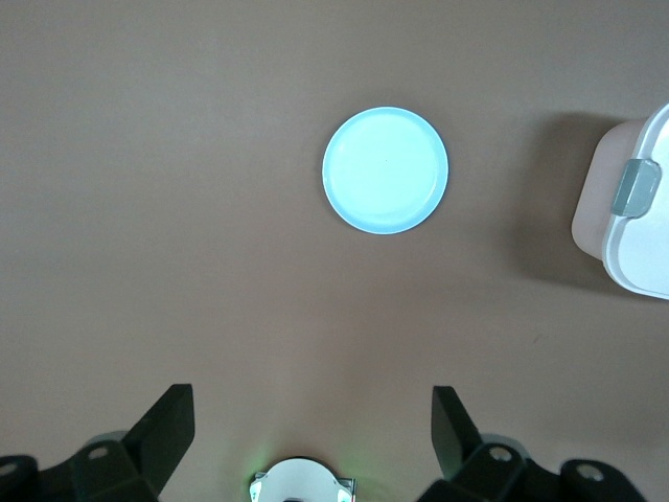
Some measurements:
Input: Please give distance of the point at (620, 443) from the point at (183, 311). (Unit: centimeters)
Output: Approximately 79.4 centimeters
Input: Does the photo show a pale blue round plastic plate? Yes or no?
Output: Yes
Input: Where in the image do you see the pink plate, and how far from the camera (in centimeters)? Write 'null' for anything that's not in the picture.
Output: null
